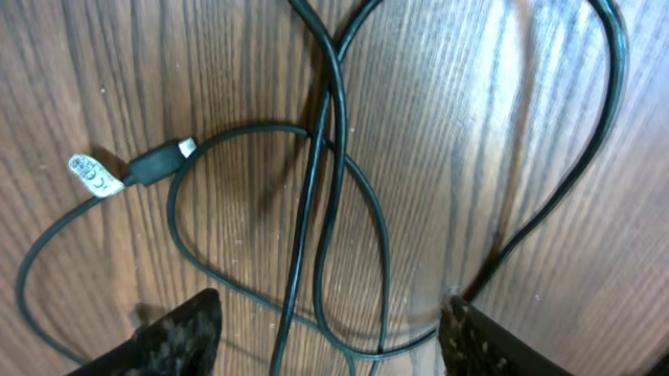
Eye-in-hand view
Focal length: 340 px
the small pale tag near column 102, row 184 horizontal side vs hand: left
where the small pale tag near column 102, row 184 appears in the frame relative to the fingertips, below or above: above
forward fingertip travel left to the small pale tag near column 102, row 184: 5.3 cm
